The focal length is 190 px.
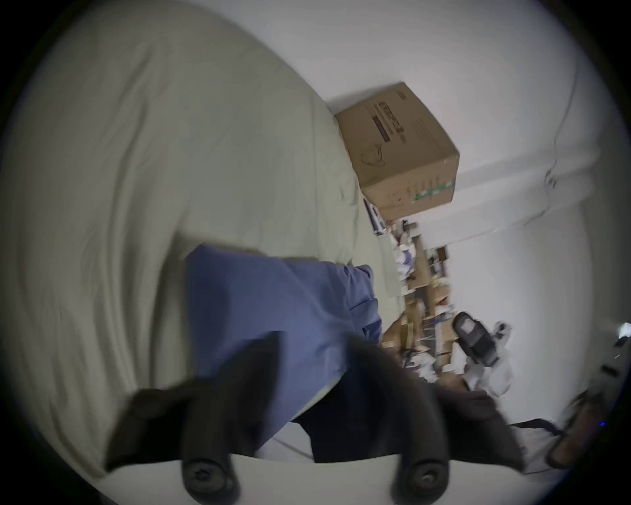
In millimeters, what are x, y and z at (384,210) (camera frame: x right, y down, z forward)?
(406, -254, 1043)

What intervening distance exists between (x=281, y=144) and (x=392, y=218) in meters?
1.039

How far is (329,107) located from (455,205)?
256.2cm

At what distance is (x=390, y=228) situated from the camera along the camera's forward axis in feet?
3.723

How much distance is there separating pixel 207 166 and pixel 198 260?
4.58 inches

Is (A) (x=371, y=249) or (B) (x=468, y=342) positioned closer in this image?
(B) (x=468, y=342)

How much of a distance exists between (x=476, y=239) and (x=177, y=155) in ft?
12.202

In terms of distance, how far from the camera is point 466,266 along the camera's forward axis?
2516mm

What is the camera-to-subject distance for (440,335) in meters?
2.335

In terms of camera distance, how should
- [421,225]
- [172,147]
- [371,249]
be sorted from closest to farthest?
[172,147]
[371,249]
[421,225]

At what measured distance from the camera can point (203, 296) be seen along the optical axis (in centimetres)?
13.1

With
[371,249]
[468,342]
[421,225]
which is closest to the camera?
[468,342]

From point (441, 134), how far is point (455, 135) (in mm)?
957

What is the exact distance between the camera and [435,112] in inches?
35.76

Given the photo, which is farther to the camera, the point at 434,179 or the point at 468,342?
the point at 434,179

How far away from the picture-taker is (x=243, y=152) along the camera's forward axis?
0.234 meters

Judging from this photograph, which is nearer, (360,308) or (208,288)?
(208,288)

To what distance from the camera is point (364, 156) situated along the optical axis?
82.1cm

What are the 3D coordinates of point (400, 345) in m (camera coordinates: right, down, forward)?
(0.654, 0.715, 1.237)

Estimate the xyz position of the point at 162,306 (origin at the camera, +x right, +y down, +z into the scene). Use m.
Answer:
(-0.122, 0.043, 0.112)

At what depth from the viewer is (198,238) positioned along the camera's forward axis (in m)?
0.157

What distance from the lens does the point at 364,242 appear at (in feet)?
2.034

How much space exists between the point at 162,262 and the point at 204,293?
4.6 cm
